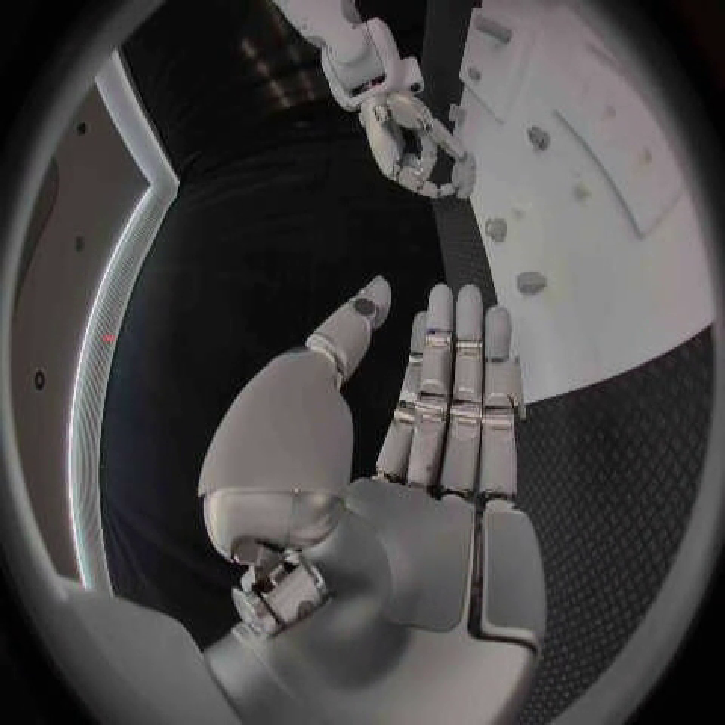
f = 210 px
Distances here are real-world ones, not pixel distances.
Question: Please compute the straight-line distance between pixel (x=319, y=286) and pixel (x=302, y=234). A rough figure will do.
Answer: about 9 inches

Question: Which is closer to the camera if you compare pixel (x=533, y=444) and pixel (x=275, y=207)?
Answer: pixel (x=533, y=444)

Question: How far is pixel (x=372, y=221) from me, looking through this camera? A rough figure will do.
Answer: about 30 inches

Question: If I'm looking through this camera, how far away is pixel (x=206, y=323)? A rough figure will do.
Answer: about 25 inches

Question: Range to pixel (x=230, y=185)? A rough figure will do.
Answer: about 32 inches

